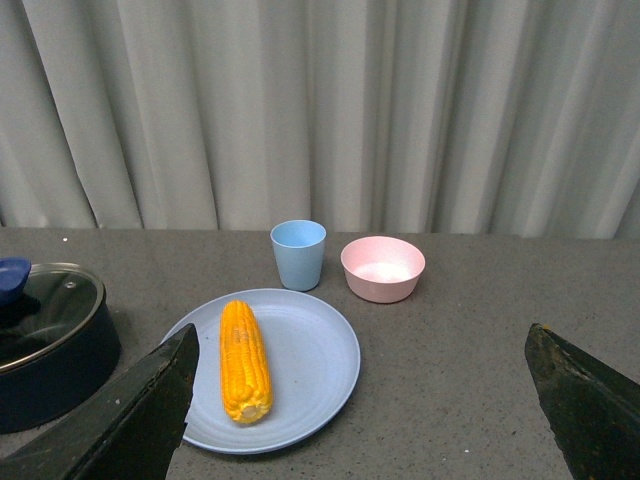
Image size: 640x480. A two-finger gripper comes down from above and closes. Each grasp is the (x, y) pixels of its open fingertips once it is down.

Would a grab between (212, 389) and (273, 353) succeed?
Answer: Yes

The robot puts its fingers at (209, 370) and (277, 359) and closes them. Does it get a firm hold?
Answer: Yes

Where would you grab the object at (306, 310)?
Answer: [[211, 363], [275, 355]]

